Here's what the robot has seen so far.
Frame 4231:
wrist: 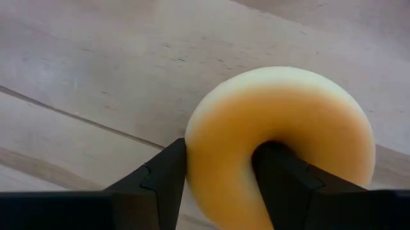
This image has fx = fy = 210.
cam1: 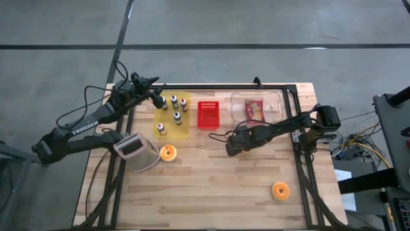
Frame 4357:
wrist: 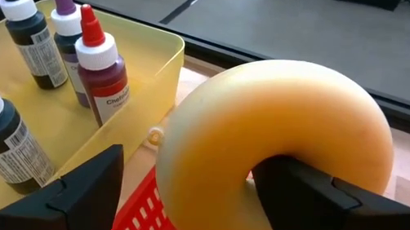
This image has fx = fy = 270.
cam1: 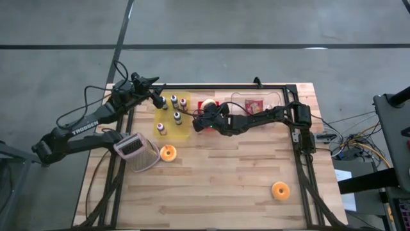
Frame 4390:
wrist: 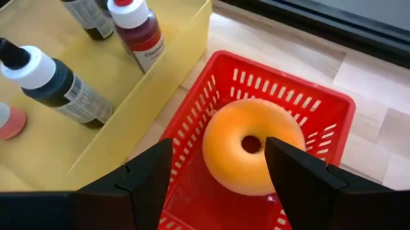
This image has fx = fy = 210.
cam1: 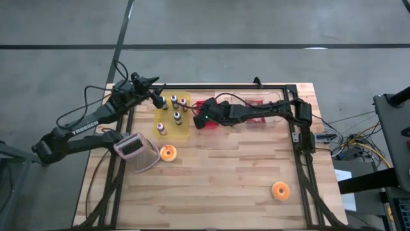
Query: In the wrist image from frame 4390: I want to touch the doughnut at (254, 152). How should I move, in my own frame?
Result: 0.032 m right / 0.039 m down / 0.059 m forward
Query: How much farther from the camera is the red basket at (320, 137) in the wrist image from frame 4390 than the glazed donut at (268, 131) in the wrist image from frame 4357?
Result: 0.083 m
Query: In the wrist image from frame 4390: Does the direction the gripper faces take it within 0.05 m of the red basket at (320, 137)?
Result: No
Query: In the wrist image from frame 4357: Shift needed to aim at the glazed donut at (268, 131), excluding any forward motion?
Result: 0.020 m right / 0.022 m up
